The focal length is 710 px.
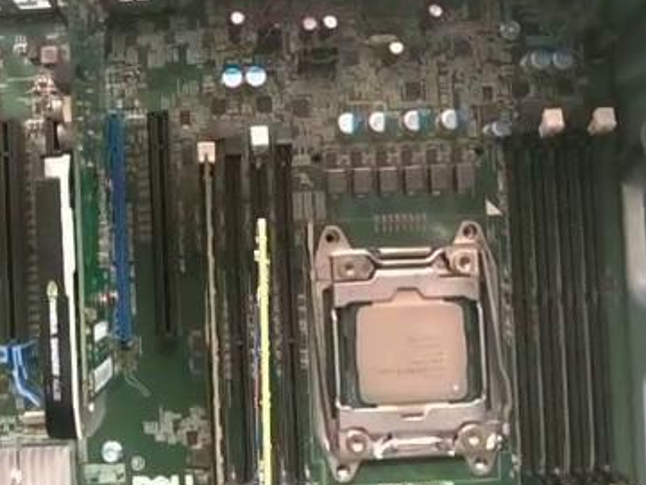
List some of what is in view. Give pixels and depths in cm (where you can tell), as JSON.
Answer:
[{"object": "ram", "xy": [265, 344]}, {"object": "CPU socket", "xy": [407, 355], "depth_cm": 28.8}]

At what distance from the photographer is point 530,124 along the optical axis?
0.962 ft

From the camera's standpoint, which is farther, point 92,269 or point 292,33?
point 292,33

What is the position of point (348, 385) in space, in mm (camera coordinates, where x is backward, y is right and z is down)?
(-289, 9, 57)

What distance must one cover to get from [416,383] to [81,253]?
145mm

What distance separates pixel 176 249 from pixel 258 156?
0.05 m

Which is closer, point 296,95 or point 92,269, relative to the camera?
point 92,269

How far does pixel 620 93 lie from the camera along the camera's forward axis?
0.31 m

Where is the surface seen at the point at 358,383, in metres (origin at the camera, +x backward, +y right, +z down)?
(-0.286, 0.014, 0.056)

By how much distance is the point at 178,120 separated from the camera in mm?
285

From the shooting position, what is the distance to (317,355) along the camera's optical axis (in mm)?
288

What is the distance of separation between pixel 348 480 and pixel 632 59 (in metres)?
0.20

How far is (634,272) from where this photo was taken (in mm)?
306

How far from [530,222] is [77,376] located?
0.626ft

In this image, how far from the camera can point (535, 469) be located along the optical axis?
298 millimetres

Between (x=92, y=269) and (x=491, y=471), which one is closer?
(x=92, y=269)

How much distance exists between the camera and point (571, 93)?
30.7 centimetres

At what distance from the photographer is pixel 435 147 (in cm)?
29.8
